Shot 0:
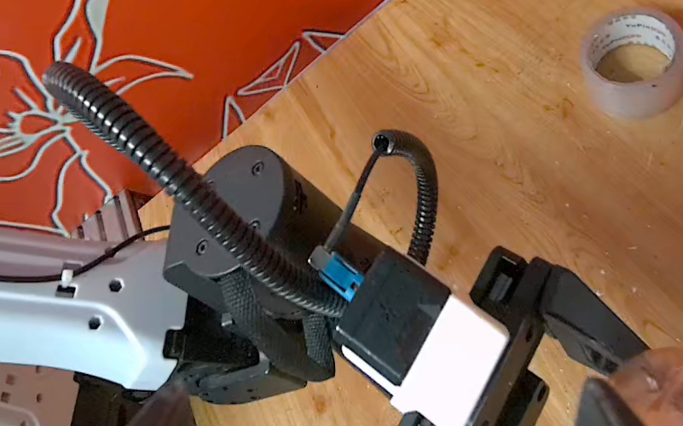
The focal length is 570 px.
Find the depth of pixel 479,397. approximately 18.1 cm
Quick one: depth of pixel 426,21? approximately 69.3 cm
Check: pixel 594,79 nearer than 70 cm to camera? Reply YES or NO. YES
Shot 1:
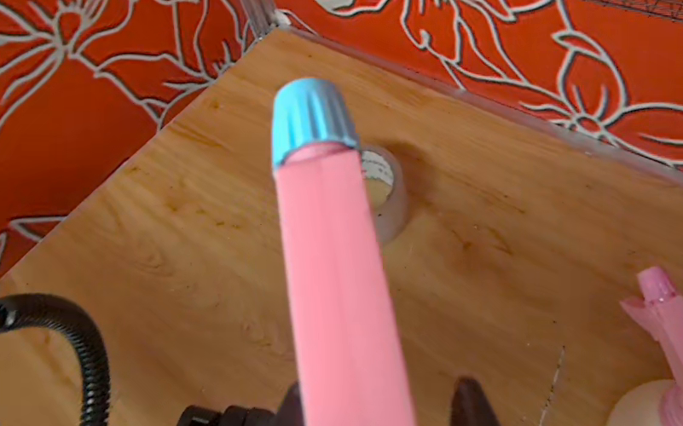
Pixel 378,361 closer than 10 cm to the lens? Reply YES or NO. YES
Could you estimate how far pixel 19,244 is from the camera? approximately 75.5 cm
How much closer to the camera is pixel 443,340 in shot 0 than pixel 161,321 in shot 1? 42.4 cm
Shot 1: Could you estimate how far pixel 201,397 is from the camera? approximately 55.4 cm
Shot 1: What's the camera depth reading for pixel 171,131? approximately 76.0 cm
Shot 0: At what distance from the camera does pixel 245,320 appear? approximately 26.1 cm
